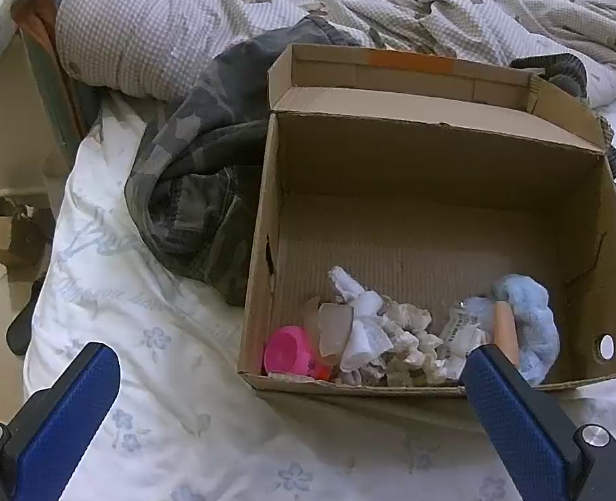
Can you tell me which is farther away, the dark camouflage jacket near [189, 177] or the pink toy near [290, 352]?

dark camouflage jacket

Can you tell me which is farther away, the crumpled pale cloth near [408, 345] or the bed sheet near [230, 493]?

crumpled pale cloth

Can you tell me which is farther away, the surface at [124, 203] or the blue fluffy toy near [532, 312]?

surface at [124, 203]

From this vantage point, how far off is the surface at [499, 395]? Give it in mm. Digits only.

90

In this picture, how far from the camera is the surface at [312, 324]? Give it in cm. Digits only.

29.0

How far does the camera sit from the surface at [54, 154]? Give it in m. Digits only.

0.767

